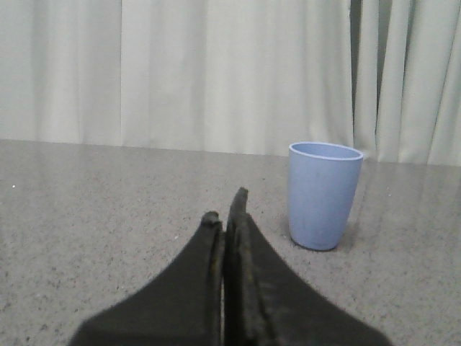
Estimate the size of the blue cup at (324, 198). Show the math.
Physical size ≈ 12.3 cm
Endpoints: (323, 249), (326, 143)
Size in the image = √((326 − 323)² + (249 − 143)²) = 106 px
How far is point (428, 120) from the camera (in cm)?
79.9
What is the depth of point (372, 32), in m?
0.736
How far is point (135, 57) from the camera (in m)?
0.742
